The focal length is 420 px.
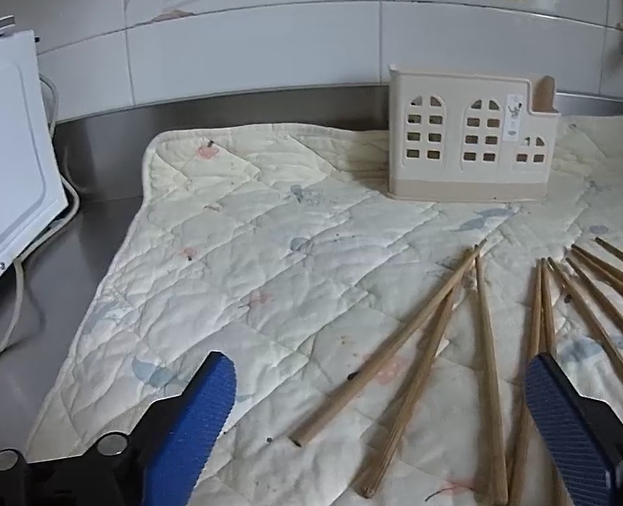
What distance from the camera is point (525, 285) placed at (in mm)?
305

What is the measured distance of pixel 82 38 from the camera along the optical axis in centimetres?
46.2

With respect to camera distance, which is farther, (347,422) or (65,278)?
(65,278)

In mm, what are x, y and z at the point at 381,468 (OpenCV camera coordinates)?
(32, 108, 190)

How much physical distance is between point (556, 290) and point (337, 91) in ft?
1.125

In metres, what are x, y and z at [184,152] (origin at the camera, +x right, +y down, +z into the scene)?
(-0.162, -0.124, 0.506)

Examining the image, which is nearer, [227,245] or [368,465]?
[368,465]

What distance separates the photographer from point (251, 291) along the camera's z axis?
1.090 feet

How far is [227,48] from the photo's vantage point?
0.478 m

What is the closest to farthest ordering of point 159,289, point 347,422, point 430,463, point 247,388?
point 430,463 → point 347,422 → point 247,388 → point 159,289

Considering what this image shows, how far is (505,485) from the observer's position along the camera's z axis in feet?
0.550

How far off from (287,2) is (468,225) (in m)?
0.341

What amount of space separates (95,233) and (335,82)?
35.5cm

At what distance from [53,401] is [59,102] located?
1.499 feet

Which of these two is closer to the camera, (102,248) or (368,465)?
(368,465)

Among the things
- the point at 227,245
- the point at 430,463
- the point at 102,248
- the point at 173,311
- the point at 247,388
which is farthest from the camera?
the point at 102,248

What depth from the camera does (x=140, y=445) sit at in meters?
0.078

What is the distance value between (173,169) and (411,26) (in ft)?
1.140

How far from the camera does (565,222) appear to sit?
1.278ft

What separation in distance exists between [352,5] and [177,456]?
0.508 m

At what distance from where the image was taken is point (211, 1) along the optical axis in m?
0.446

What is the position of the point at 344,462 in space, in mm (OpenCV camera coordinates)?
(14, 107, 197)

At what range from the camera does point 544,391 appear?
94 mm
